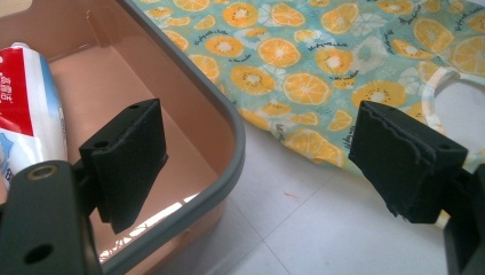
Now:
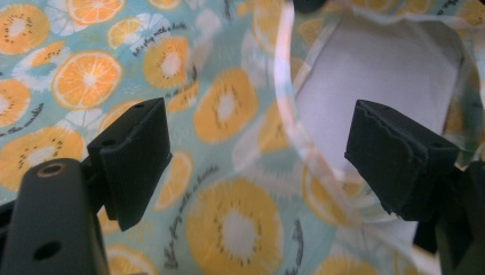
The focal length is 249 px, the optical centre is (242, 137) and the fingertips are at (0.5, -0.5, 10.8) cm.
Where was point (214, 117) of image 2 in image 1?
[367, 99]
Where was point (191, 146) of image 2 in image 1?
[349, 108]
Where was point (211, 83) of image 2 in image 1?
[365, 82]
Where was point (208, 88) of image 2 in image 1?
[363, 84]
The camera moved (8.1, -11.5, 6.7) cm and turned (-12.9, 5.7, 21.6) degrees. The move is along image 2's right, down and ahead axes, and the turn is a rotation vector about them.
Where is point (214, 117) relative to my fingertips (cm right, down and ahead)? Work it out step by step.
Match in image 1: (367, 99)
Lens distortion: small
Without the rotation = (367, 99) rotated by (12.9, -5.7, -21.6) degrees = (313, 1)
Shift in y = 1 - 117 = -116 px
Pixels from centre = 1 - 137 = -136 px
Depth = (focal length * move down - pixels from centre * move ahead) / shift = (249 * (-11.5) - (-136) * 6.7) / (-116) = (-2863.5 - (-911.2)) / (-116) = -1952.3 / (-116) = 16.8 cm
Right of the camera = (x - centre x) * depth / focal length = (214 - 242) * 16.8 / 249 = -1.9 cm
Down from the camera = (y - centre y) * depth / focal length = (117 - 137) * 16.8 / 249 = -1.3 cm
Offset = (right, down, depth) - fingertips = (-1.9, -1.3, 16.8) - (0.5, -0.5, 10.8) = (-2.4, -0.8, 6.0) cm
Between the fingers? no
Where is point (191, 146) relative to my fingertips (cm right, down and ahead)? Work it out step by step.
Match in image 1: (349, 108)
Lens distortion: small
Without the rotation = (349, 108) rotated by (12.9, -5.7, -21.6) degrees = (298, 17)
Shift in y = 17 - 146 = -129 px
Pixels from centre = 17 - 137 = -120 px
Depth = (focal length * move down - pixels from centre * move ahead) / shift = (249 * (-11.5) - (-120) * 6.7) / (-129) = (-2863.5 - (-804)) / (-129) = -2059.5 / (-129) = 16.0 cm
Right of the camera = (x - centre x) * depth / focal length = (191 - 242) * 16.0 / 249 = -3.3 cm
Down from the camera = (y - centre y) * depth / focal length = (146 - 137) * 16.0 / 249 = 0.6 cm
Offset = (right, down, depth) - fingertips = (-3.3, 0.6, 16.0) - (0.5, -0.5, 10.8) = (-3.8, 1.1, 5.2) cm
Between the fingers? no
